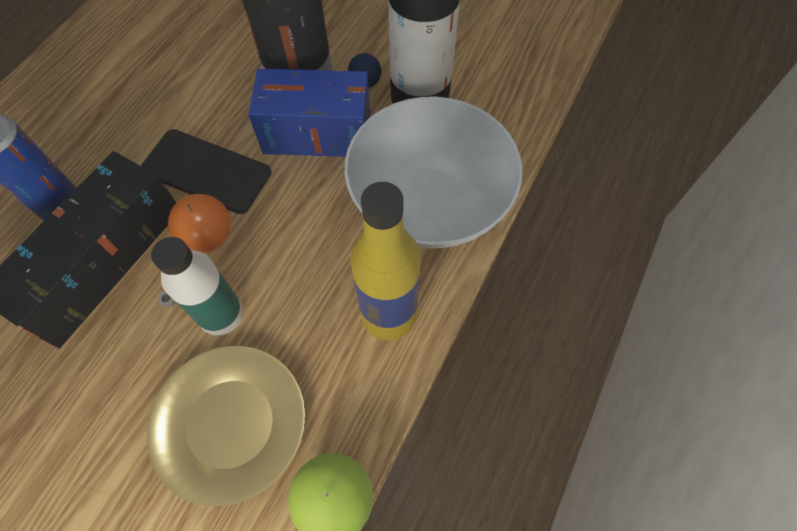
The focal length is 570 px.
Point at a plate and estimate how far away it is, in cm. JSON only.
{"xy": [225, 426], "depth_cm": 55.4}
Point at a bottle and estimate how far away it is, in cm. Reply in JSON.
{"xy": [197, 286], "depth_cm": 50.0}
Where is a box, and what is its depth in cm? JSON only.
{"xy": [308, 110], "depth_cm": 63.0}
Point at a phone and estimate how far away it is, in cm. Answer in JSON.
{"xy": [207, 170], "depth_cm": 67.7}
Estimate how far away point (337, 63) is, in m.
0.758
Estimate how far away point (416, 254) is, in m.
0.471
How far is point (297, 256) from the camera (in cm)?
63.7
